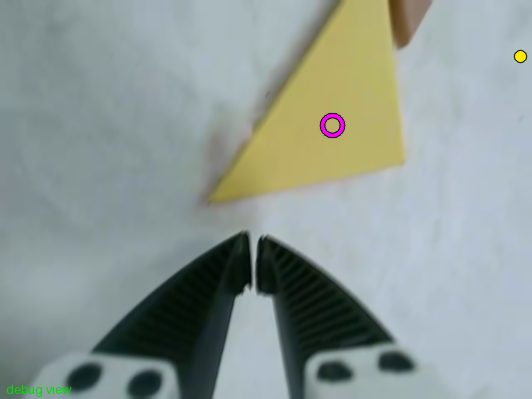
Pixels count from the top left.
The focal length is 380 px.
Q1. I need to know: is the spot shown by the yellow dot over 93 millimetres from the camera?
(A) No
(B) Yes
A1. B

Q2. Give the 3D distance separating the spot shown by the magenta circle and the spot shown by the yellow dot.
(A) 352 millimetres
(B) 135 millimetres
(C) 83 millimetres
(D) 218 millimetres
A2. C

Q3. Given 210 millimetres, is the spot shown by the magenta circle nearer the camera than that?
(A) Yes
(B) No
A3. A

